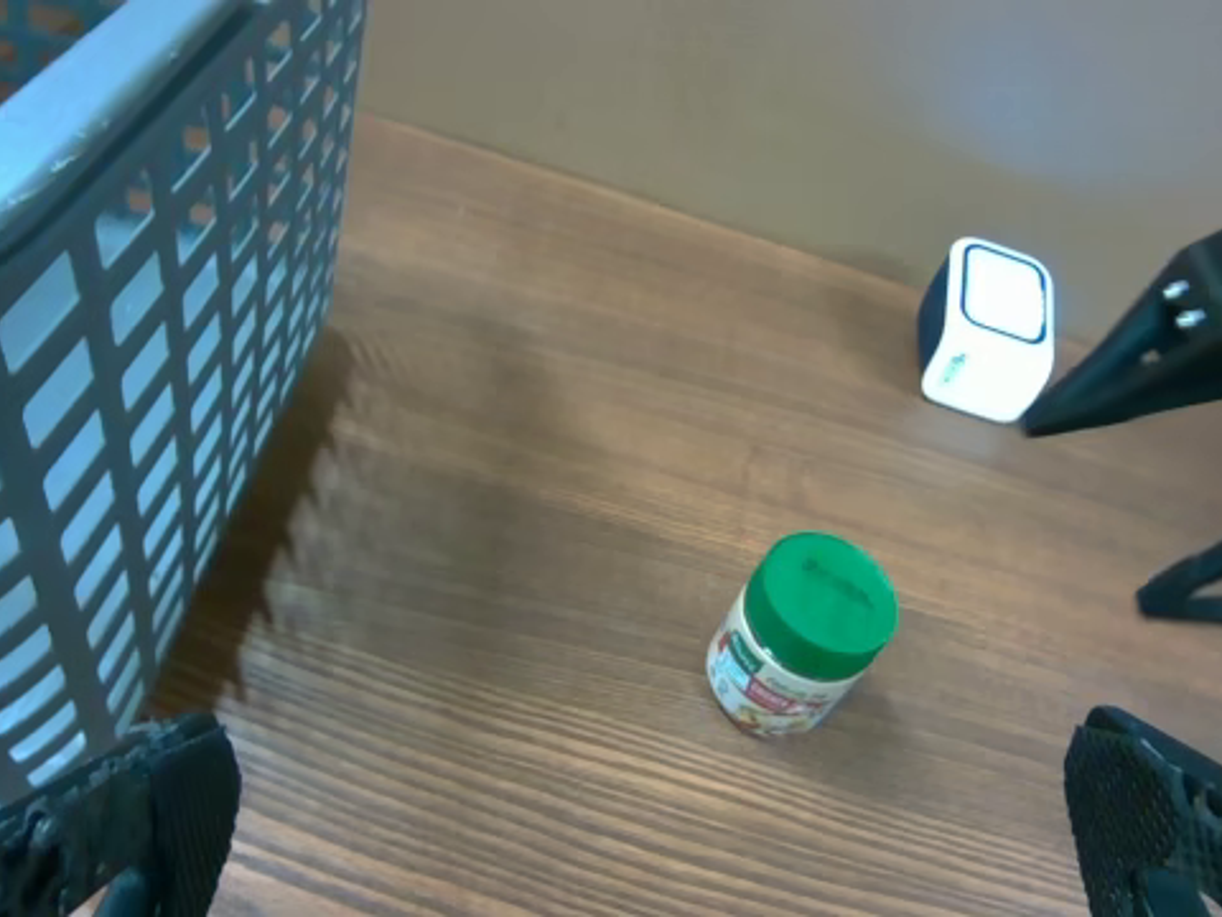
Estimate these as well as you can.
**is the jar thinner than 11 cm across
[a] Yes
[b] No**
a

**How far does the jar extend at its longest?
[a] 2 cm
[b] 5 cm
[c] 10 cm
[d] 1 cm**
c

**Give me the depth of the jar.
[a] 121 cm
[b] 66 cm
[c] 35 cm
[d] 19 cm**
c

